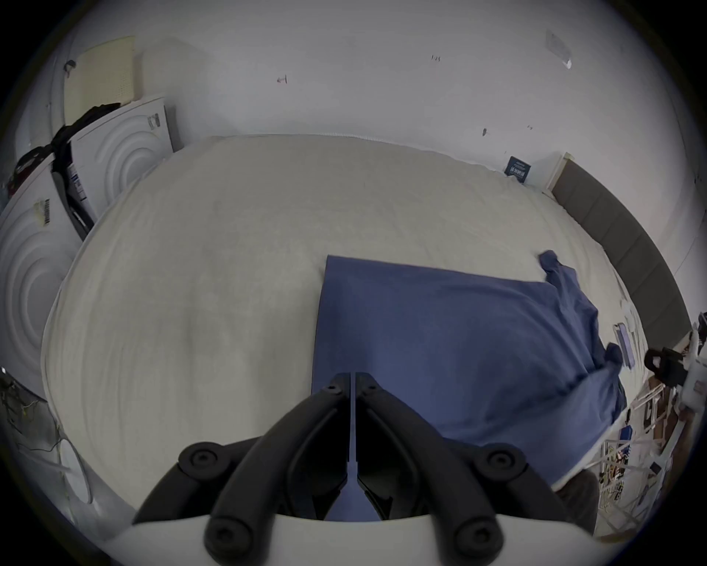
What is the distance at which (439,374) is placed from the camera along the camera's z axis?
19.8 centimetres

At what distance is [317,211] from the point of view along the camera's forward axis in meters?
0.337

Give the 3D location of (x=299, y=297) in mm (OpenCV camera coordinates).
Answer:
(-62, 15, 234)

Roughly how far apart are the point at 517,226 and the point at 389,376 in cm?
51.3

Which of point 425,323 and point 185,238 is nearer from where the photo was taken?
point 425,323

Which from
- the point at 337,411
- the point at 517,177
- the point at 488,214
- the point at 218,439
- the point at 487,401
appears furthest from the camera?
the point at 517,177

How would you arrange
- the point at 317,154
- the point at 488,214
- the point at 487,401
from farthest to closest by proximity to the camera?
the point at 317,154 > the point at 488,214 > the point at 487,401

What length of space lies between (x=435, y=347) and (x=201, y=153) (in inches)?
37.25

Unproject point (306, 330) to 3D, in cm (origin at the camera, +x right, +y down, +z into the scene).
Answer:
(-4.9, 4.9, 21.2)

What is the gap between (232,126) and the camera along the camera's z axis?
0.710m

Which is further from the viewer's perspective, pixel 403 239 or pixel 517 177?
pixel 517 177

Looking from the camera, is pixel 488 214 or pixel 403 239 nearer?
pixel 403 239

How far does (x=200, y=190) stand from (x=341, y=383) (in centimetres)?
51.7

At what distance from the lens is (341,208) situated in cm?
35.0

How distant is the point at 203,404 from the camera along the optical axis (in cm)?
14.8

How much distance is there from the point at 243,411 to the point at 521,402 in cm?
31.0

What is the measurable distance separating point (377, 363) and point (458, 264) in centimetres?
20.4

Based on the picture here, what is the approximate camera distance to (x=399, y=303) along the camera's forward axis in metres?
0.243

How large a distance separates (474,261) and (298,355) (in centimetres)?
29.8

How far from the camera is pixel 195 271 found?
9.33 inches

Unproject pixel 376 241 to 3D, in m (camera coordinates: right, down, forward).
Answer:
(0.033, -0.063, 0.305)

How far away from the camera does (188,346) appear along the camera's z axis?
0.179 m

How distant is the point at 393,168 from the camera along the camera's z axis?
514mm
